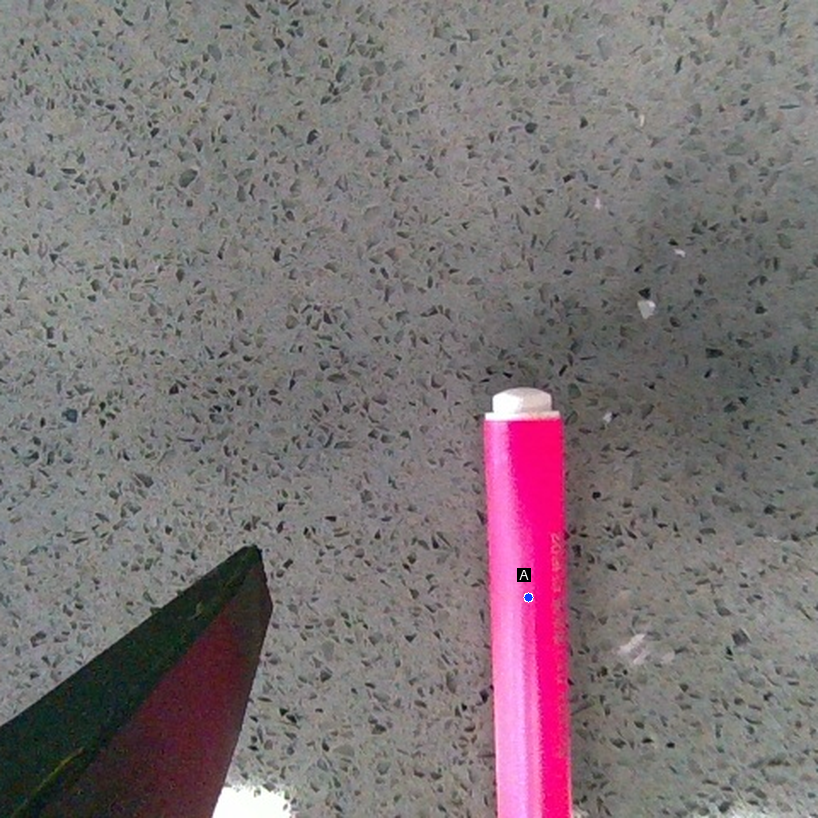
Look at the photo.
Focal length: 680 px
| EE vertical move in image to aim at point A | Down. |
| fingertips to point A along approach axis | 22 mm. |
